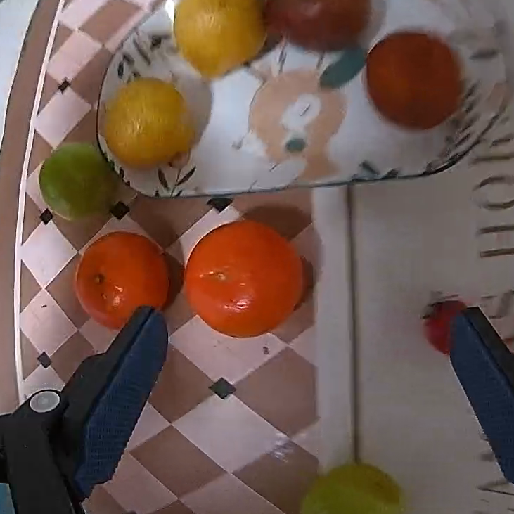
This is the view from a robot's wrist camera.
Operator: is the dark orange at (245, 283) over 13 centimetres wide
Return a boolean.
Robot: false
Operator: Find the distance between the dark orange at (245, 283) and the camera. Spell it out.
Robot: twenty-one centimetres
